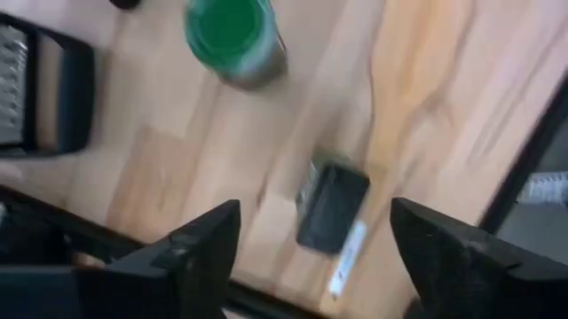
Query: Lateral shift needed to align the end effector with the green-lidded jar? Answer in cm.
Result: From here, 3.5 cm left.
Query: What's the forward offset of the green-lidded jar from the fingertips along the tool axis? Answer in cm.
Result: About 4.9 cm.
